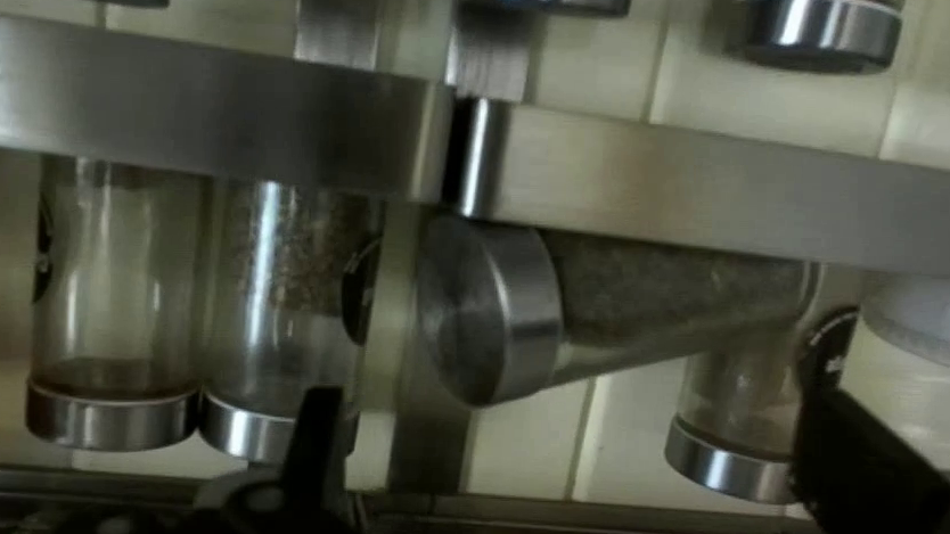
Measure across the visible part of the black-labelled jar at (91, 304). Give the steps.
True size ≈ 3.8 cm
Edges: (34, 300), (191, 311)
Apparent size = √((191 − 34)² + (311 − 300)²) = 157 px
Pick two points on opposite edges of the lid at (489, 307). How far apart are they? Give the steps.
True size ≈ 4.0 cm
Edges: (486, 225), (493, 402)
Apparent size = √((493 − 486)² + (402 − 225)²) = 177 px
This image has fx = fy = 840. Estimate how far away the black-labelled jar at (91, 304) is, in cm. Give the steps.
Depth = focal length × true size / apparent size = 840 × 3.8 / 157 = 20.3 cm
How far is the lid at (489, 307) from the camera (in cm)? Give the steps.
Depth = focal length × true size / apparent size = 840 × 4.0 / 177 = 19.0 cm
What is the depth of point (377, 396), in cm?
26.7
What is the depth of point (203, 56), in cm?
15.8
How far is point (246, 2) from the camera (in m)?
0.235
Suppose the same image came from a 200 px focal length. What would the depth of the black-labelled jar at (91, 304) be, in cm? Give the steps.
Depth = focal length × true size / apparent size = 200 × 3.8 / 157 = 4.8 cm
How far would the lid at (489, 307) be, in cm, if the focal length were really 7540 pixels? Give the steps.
Depth = focal length × true size / apparent size = 7540 × 4.0 / 177 = 170.4 cm
